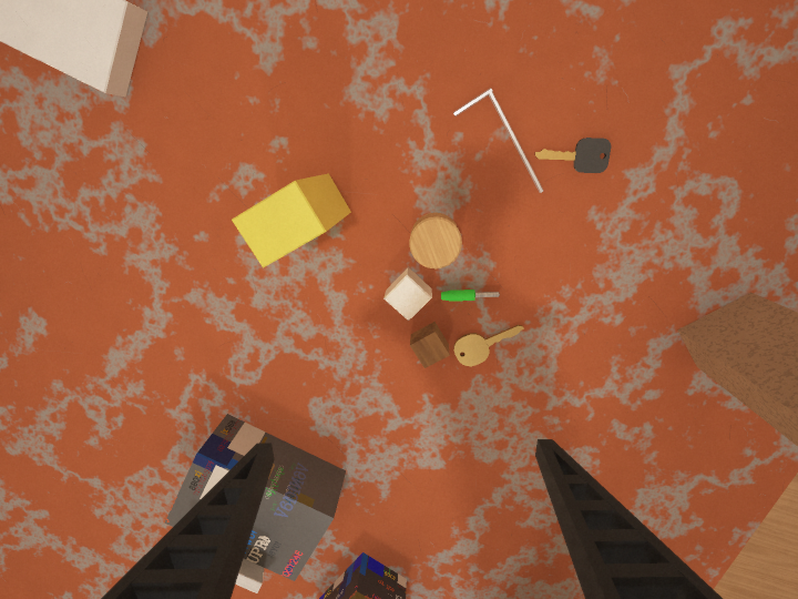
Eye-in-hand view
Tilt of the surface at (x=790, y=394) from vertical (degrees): 0
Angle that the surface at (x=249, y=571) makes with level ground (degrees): 55
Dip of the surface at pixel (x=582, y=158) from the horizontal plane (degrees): 0
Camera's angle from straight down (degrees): 18
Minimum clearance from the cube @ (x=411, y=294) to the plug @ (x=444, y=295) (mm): 7
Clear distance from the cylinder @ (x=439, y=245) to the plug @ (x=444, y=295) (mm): 23
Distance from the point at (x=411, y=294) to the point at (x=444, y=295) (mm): 30
